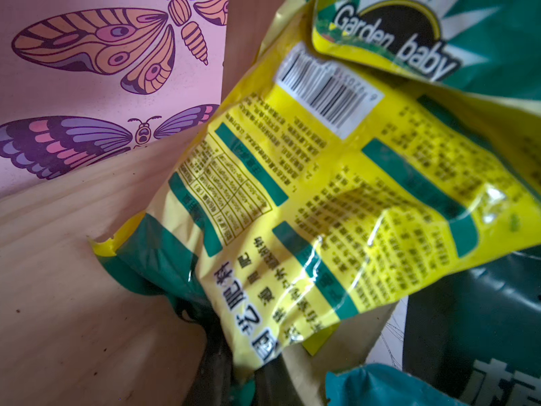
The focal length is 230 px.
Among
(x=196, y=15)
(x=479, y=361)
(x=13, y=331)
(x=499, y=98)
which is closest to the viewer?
(x=499, y=98)

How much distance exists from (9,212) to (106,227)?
0.058 meters

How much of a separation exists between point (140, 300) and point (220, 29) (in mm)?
411

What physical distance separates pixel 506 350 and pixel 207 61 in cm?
45.1

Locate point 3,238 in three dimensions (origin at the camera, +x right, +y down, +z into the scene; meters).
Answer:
(-0.149, 0.019, 0.110)

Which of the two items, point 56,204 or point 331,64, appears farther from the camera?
point 56,204

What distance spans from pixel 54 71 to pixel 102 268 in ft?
0.877

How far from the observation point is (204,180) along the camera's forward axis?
9.3cm

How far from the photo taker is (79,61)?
0.809ft

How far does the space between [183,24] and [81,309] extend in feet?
1.192

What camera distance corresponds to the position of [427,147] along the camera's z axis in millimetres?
67

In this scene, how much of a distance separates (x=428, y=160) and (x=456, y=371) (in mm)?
110

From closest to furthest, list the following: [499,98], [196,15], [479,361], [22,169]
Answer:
[499,98] → [479,361] → [22,169] → [196,15]

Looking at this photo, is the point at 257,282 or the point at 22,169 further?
the point at 22,169

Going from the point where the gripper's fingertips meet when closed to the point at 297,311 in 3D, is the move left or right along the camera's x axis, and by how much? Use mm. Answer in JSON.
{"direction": "right", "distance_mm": 20}

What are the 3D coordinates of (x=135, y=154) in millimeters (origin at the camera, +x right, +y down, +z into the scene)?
(-109, -37, 170)

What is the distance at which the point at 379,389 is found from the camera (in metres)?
0.093

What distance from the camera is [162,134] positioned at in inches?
15.61

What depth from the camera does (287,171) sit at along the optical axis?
79mm

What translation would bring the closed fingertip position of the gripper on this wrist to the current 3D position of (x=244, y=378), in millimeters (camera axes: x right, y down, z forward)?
(4, -1, -29)

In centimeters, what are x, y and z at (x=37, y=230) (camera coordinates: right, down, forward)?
(-13.6, 1.5, 11.7)

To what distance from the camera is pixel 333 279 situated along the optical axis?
71 millimetres

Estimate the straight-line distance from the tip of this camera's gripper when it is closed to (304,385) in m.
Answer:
0.043

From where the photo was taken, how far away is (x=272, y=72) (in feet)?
0.273

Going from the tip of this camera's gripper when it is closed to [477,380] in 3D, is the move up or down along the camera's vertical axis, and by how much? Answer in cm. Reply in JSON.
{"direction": "down", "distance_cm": 2.5}

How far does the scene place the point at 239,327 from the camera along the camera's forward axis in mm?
74
